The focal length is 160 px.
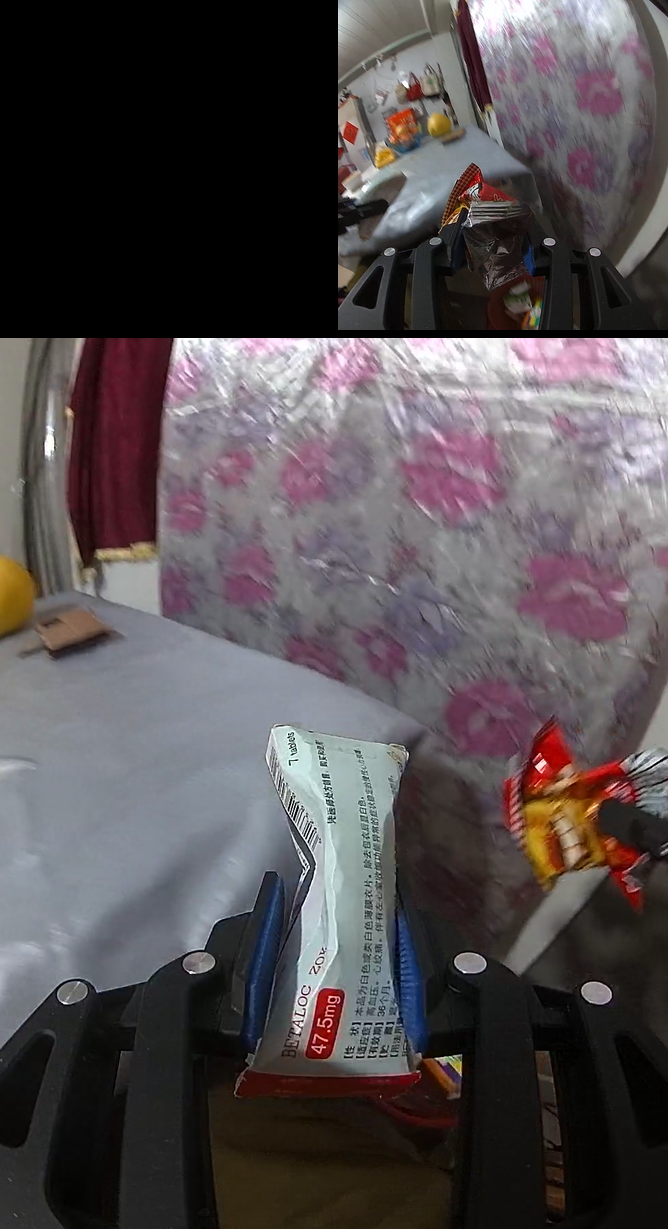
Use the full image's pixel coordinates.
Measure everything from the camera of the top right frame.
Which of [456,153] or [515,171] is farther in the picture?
[456,153]

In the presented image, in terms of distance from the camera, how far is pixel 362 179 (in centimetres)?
56.1

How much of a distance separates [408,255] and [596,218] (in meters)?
0.334

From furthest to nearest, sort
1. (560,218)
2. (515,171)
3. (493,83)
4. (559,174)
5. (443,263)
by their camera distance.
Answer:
(493,83)
(560,218)
(559,174)
(515,171)
(443,263)

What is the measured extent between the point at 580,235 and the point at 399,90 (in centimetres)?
296.6

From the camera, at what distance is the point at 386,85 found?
6.287 feet

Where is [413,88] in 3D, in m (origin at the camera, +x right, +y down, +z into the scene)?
(-1.452, -1.286, 2.053)

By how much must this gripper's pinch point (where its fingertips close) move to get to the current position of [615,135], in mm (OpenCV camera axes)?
(181, -90, 64)

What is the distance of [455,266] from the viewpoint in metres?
0.064

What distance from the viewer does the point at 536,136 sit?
517 mm

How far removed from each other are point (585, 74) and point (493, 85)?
61.3 cm

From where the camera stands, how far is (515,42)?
368 millimetres

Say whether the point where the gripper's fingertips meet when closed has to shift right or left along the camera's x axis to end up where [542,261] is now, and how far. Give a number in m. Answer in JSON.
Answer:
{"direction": "right", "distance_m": 0.028}

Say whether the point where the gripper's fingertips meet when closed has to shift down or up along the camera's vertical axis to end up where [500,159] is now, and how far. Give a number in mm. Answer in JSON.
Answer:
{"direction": "up", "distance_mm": 54}

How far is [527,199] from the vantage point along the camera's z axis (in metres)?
0.384

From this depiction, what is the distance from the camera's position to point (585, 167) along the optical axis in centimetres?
29.7

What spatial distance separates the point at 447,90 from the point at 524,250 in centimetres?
267.0

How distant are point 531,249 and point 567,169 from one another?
343 mm

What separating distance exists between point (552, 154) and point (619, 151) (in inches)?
10.67

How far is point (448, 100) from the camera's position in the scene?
236.3cm

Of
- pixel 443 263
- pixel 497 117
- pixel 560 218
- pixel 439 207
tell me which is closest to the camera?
pixel 443 263

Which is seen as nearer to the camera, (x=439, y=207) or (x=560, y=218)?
(x=439, y=207)

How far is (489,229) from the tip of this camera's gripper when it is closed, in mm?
40

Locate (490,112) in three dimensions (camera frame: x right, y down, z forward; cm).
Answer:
(-10.7, -45.8, 130.3)

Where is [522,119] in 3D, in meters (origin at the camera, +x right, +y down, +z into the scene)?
(0.075, -0.175, 0.577)

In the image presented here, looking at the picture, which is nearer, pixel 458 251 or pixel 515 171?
pixel 458 251

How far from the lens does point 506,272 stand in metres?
0.099
